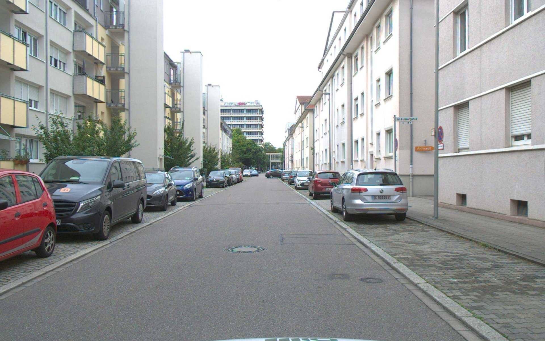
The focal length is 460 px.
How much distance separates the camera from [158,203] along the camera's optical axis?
56.3 feet

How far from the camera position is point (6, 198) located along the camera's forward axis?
7326mm

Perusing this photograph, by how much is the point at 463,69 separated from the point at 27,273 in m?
13.2

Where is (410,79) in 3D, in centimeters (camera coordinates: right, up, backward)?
(669, 422, -2297)

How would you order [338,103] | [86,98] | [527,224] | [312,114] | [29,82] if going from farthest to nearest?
[312,114] → [338,103] → [86,98] → [29,82] → [527,224]

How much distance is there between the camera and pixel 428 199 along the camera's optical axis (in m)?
20.1

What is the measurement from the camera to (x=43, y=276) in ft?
22.8

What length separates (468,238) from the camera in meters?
9.62

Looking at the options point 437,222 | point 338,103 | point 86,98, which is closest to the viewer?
point 437,222

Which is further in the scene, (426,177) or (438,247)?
(426,177)

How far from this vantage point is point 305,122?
79.3 meters

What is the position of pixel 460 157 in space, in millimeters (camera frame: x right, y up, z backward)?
(6010, 338, -15037)

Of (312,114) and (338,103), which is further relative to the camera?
(312,114)

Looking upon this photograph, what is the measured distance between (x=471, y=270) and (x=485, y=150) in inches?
294

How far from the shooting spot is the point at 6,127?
22.6 metres

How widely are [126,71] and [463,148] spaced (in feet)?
94.3

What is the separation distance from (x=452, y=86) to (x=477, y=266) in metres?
9.98

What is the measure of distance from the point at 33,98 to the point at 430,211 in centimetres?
2218

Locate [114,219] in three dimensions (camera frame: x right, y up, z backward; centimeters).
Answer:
(-407, -124, -1149)

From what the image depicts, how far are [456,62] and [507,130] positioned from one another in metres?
3.98

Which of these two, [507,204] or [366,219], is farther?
[366,219]

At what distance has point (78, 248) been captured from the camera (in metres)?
9.23

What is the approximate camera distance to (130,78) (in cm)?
3644
